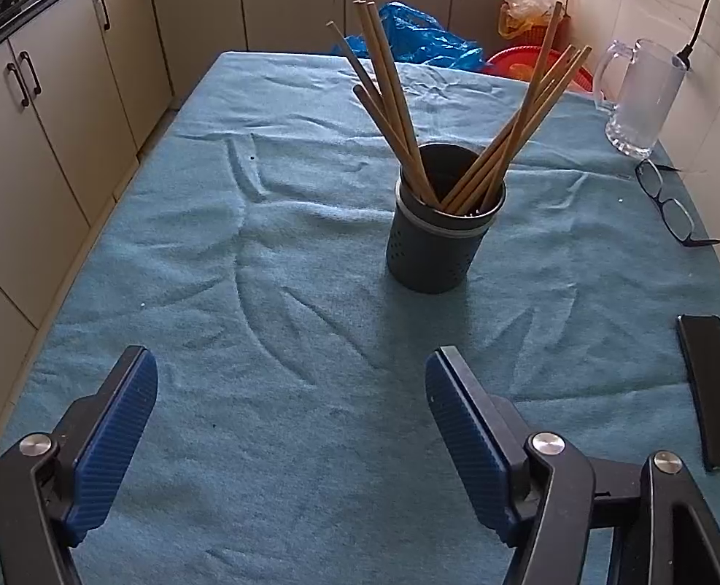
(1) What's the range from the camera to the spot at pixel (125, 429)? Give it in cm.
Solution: 8.8 centimetres
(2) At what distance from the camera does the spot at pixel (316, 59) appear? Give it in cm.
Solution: 59.9 centimetres
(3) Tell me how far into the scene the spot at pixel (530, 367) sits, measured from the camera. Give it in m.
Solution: 0.346 metres
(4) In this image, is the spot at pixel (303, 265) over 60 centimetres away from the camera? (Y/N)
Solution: N
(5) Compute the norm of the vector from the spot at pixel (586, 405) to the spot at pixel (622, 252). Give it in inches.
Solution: 7.4 inches
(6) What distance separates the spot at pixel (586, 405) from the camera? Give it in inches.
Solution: 13.0 inches
